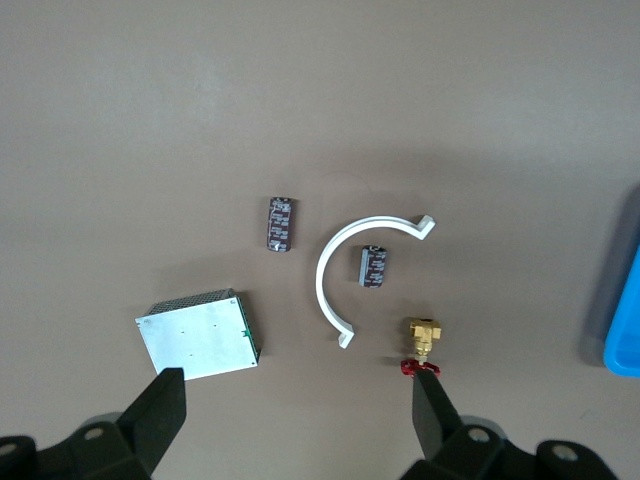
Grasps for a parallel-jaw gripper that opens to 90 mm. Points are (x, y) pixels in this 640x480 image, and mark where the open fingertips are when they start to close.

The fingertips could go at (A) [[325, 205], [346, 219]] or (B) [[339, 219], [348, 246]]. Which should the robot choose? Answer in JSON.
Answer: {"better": "B", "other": "misses"}

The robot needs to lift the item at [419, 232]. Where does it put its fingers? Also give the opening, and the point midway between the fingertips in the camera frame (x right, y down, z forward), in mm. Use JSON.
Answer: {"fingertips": [[318, 241], [338, 253]], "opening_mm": 29, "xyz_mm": [6, 5, 484]}

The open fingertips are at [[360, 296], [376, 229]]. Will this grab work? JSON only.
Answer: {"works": true}

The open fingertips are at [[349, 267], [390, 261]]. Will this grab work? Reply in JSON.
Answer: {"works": true}

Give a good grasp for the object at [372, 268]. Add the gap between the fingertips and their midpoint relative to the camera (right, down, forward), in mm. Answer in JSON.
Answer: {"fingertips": [[351, 262], [389, 265]], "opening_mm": 49, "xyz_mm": [59, 25, 489]}

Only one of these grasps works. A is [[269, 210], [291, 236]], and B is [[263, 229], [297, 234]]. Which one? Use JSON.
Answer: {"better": "B", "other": "too_narrow"}

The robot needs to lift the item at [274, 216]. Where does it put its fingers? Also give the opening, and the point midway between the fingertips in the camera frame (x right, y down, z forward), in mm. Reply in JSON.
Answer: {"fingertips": [[261, 221], [300, 224]], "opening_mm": 48, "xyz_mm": [-51, -26, 473]}

